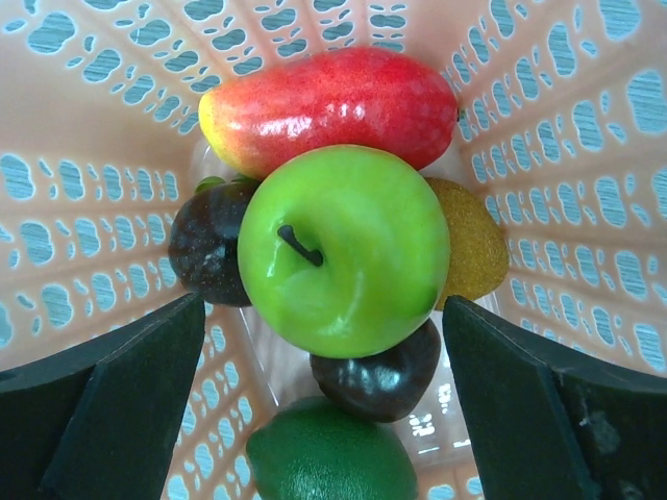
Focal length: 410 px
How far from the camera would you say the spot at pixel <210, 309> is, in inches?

Somewhere near 8.9in.

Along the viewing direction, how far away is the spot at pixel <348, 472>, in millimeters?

Depth: 189mm.

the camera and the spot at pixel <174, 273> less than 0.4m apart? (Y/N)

Y

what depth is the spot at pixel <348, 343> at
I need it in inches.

Its depth is about 5.6in.

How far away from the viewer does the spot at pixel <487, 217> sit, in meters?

0.190m or so.

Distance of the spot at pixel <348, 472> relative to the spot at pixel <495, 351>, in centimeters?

Around 12.0cm, point to point.

